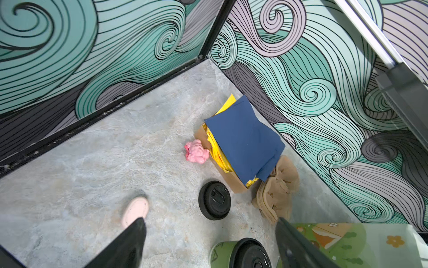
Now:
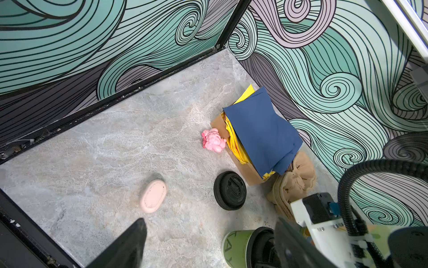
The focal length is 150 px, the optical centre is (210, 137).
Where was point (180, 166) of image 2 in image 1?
[163, 180]
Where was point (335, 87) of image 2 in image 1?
[312, 92]
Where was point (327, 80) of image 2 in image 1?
[305, 86]
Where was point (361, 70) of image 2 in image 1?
[334, 76]
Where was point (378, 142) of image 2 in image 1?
[356, 142]
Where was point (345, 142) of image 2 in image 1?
[326, 143]
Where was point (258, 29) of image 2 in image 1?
[237, 40]
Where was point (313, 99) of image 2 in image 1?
[294, 104]
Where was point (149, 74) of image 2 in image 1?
[130, 89]
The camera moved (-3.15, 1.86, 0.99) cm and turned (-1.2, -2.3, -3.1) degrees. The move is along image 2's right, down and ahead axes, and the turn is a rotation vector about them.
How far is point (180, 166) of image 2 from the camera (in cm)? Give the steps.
In image 1: (163, 180)
Lens distortion: small
Corrected for the turn = (163, 180) rotated by (1.2, 2.3, 3.1) degrees = (168, 174)
Parallax in x = 168 - 180 = -12 px
Pixels from centre = 168 - 210 = -42 px
Depth = (focal length · move right - pixels from centre · move ahead) / parallax = (150 · (-3.15) - (-42) · 0.99) / (-12) = (-472.5 - (-41.58)) / (-12) = -430.92 / (-12) = 35.9 cm
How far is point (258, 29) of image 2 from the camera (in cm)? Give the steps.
In image 1: (237, 40)
Lens distortion: small, but non-square pixels can throw off triangulation
Depth by eye ≈ 57.7 cm
